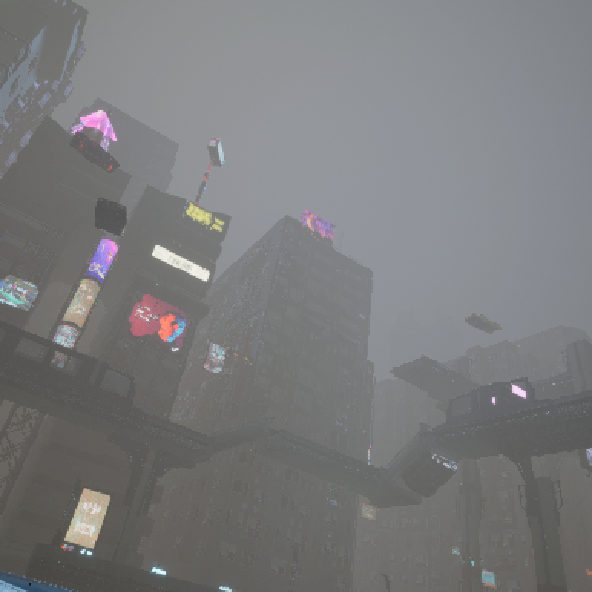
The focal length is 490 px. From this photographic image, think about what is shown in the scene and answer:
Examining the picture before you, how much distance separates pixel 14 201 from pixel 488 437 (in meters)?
53.0

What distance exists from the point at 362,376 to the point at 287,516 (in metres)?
23.1

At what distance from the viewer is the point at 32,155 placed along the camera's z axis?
53.5 metres

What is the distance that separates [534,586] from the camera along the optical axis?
7138cm

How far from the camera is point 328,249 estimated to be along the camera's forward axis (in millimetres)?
77201

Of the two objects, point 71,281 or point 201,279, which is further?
point 71,281

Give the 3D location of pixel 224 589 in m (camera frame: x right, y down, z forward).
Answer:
(-5.87, 23.28, 39.65)

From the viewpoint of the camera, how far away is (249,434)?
45129 mm

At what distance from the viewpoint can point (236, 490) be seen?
5184 centimetres

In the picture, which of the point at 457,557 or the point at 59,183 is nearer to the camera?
the point at 59,183

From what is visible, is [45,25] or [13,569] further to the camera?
[45,25]

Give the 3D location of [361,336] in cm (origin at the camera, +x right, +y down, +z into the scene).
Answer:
(919, 585, 7343)

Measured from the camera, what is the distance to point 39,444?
49.1 meters

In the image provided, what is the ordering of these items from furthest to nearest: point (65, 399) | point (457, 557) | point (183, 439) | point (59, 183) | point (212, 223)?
point (457, 557) → point (212, 223) → point (59, 183) → point (183, 439) → point (65, 399)

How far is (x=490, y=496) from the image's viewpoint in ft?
263

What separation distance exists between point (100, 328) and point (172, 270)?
43.7 feet

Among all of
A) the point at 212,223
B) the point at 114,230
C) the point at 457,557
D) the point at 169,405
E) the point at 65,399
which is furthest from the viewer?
the point at 457,557

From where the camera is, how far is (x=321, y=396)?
65.1m

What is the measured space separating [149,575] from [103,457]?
1472 centimetres

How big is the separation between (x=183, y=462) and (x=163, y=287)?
21129mm

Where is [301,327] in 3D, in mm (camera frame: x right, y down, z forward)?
(406, 4129, 66383)

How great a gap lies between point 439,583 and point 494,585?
58.7 feet

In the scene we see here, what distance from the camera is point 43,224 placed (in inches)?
2065
